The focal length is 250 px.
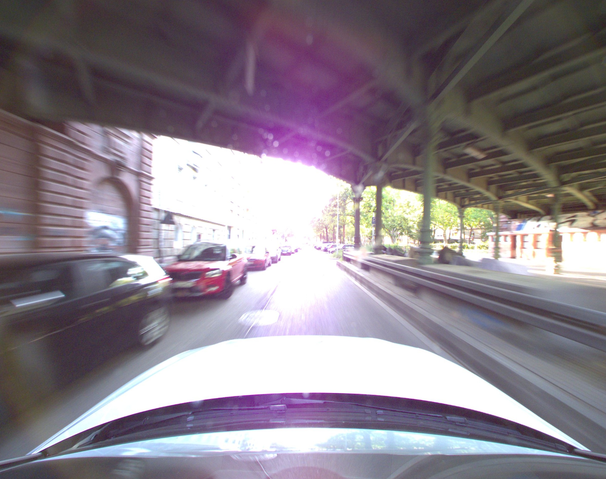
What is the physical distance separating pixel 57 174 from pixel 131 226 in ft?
12.7

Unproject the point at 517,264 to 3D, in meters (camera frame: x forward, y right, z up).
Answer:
(6.39, 5.41, -0.62)

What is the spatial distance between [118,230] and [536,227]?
3629 centimetres

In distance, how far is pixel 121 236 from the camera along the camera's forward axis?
1046 centimetres

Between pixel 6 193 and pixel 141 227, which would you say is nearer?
pixel 6 193

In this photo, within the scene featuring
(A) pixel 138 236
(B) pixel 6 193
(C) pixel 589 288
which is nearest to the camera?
(C) pixel 589 288

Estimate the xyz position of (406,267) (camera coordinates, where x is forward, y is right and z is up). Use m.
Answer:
(6.56, 2.70, -0.71)

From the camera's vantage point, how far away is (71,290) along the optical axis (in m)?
2.97

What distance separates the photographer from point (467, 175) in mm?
15340

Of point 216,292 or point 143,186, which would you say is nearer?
point 216,292

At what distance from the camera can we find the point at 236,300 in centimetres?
680

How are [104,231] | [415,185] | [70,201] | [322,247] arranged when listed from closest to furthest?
1. [70,201]
2. [104,231]
3. [415,185]
4. [322,247]

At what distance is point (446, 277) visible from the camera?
4213 mm

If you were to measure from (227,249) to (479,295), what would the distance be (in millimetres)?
6419

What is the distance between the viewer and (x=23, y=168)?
637cm

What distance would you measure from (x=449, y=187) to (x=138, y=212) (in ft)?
66.5

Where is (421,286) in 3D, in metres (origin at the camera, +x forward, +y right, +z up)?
(5.27, 2.47, -0.98)

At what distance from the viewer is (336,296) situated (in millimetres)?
7159

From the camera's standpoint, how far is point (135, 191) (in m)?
10.8

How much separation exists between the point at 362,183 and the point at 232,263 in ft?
30.0

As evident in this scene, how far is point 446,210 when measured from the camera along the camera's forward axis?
51.6 m

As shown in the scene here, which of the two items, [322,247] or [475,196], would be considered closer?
[475,196]

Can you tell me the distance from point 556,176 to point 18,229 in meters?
22.7
